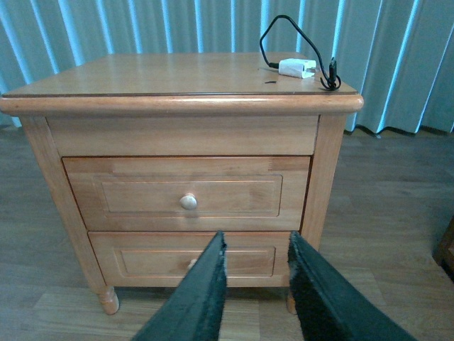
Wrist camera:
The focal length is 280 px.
fingertip-to-white plug at (296, 68) distance - 39.7 centimeters.
fingers to the drawer at (188, 193) forward along the gripper's axis - 29.5 centimeters.
L/R of the drawer at (188, 193) w.r.t. gripper - Left.
